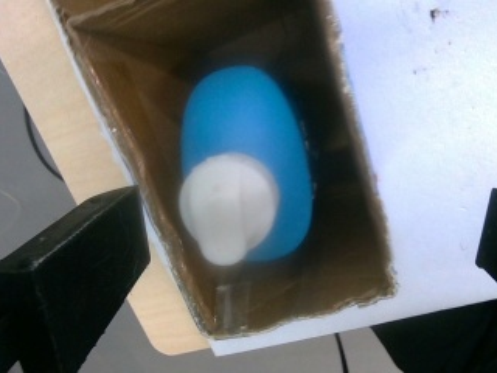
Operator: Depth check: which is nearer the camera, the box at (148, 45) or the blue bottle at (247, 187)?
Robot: The blue bottle
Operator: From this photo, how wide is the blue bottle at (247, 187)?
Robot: Roughly 5 cm
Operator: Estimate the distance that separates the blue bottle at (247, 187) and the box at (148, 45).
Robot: Roughly 13 cm
